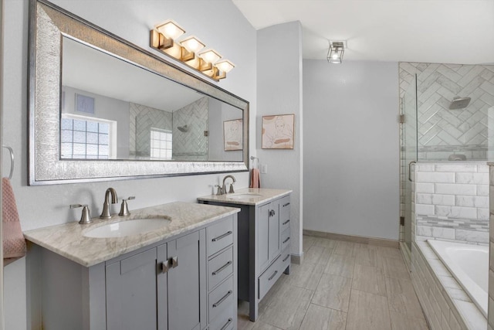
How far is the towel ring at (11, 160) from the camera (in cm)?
97.2
